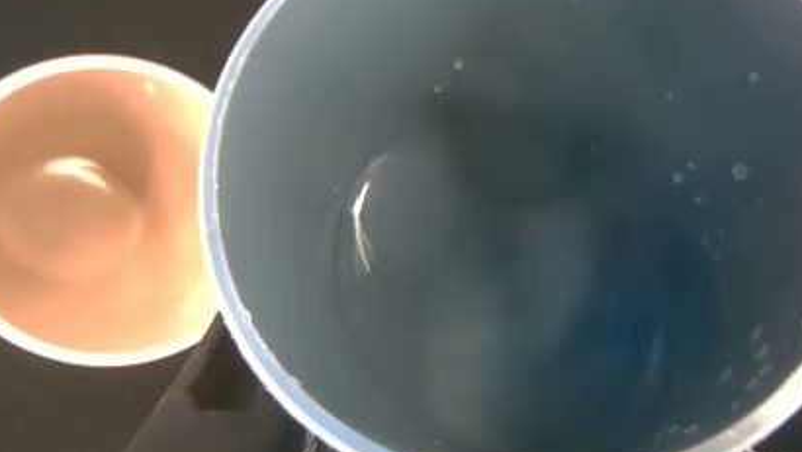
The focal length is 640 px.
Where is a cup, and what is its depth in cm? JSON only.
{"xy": [61, 204], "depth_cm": 23.4}
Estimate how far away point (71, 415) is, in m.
0.241
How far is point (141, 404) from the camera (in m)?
0.257
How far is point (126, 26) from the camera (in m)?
0.251
